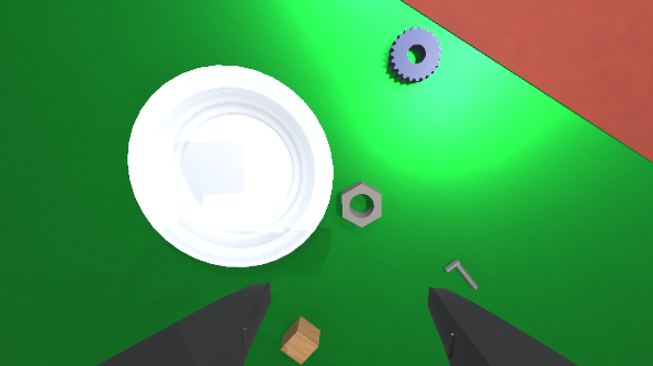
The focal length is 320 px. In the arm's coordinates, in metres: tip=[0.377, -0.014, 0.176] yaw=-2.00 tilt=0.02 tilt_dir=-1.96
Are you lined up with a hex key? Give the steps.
Hex key: pixel (462, 272)
Where the gripper would land: (347, 206)
Gap right in the image ≈ 0.106 m
Gap up in the image ≈ -0.063 m
Image right, in the arm's axes = (cos(yaw), sin(yaw)) = (cos(-2.00), sin(-2.00)) = (-0.416, -0.909)
Image up, in the arm's axes = (-sin(yaw), cos(yaw)) = (0.909, -0.416)
Move = gap right · image right + gap up · image up = 0.106 · (-0.416, -0.909) + (-0.063) · (0.909, -0.416) = (-0.101, -0.070) m
Target = tip + move = (0.377, -0.014) + (-0.101, -0.070) = (0.276, -0.084) m
Distance to move = √((-0.101)² + (-0.070)²) = 0.123 m
Lined up (within 0.02 m)? 0.123 ≥ 0.02, so no
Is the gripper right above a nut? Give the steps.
Nut: pixel (365, 215)
Where the gripper would land: (347, 206)
Gap right in the image ≈ 0.015 m
Gap up in the image ≈ -0.009 m
Image right, in the arm's axes = (cos(yaw), sin(yaw)) = (cos(-2.00), sin(-2.00)) = (-0.416, -0.909)
Image up, in the arm's axes = (-sin(yaw), cos(yaw)) = (0.909, -0.416)
Move = gap right · image right + gap up · image up = 0.015 · (-0.416, -0.909) + (-0.009) · (0.909, -0.416) = (-0.014, -0.010) m
Target = tip + move = (0.377, -0.014) + (-0.014, -0.010) = (0.363, -0.024) m
Distance to move = √((-0.014)² + (-0.010)²) = 0.017 m
Lined up (within 0.02 m)? 0.017 < 0.02, so yes
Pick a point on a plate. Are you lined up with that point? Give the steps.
Plate: pixel (229, 166)
Where the gripper would land: (347, 206)
Gap right in the image ≈ -0.098 m
Gap up in the image ≈ 0.030 m
Image right, in the arm's axes = (cos(yaw), sin(yaw)) = (cos(-2.00), sin(-2.00)) = (-0.416, -0.909)
Image up, in the arm's axes = (-sin(yaw), cos(yaw)) = (0.909, -0.416)
Move = gap right · image right + gap up · image up = -0.098 · (-0.416, -0.909) + 0.030 · (0.909, -0.416) = (0.068, 0.077) m
Target = tip + move = (0.377, -0.014) + (0.068, 0.077) = (0.445, 0.063) m
Distance to move = √(0.068² + 0.077²) = 0.103 m
Lined up (within 0.02 m)? 0.103 ≥ 0.02, so no
